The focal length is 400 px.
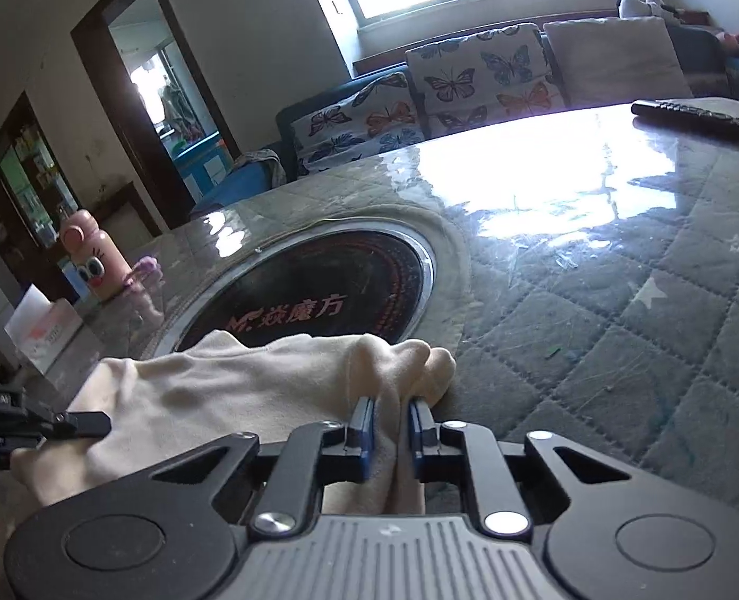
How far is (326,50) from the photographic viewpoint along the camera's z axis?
169.2 centimetres

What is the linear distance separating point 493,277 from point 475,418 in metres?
0.100

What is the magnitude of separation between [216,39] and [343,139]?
1.031 metres

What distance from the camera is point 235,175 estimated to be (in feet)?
5.264

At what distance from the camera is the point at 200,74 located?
183.5 centimetres

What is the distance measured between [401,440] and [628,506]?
3.65 inches

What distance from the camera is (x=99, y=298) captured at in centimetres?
54.1

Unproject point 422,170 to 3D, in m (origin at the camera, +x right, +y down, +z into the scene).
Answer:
(0.059, -0.147, 0.427)

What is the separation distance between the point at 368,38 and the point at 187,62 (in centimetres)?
109.9

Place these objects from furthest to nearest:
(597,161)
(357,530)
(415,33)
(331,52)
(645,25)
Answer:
(415,33)
(331,52)
(645,25)
(597,161)
(357,530)

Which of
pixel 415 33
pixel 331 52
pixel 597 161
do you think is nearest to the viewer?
pixel 597 161

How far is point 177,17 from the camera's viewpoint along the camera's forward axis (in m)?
1.605

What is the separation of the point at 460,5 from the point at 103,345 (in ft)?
8.117

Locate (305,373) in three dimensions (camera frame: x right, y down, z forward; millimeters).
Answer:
(-30, 34, 179)

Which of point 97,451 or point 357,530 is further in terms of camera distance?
point 97,451

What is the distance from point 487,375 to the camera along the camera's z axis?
0.178 meters

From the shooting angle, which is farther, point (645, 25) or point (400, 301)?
point (645, 25)

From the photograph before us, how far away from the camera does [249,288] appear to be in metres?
0.358

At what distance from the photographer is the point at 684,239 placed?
0.189 metres

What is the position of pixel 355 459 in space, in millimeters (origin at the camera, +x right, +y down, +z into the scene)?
(-4, 37, 88)

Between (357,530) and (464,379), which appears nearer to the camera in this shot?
(357,530)

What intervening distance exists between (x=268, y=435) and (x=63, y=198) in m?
3.714

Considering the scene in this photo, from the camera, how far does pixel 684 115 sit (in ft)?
1.003
